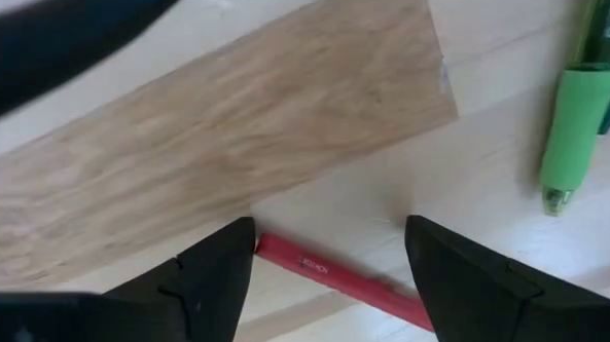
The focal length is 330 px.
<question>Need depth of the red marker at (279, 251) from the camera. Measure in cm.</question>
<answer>10.9cm</answer>
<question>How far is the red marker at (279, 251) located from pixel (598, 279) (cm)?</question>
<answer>12.1cm</answer>
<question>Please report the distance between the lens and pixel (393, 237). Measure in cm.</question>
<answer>11.4cm</answer>
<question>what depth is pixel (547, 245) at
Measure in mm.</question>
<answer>118mm</answer>
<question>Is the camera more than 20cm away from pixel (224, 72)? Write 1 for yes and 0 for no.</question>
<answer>0</answer>
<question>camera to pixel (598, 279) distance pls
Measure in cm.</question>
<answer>12.5cm</answer>
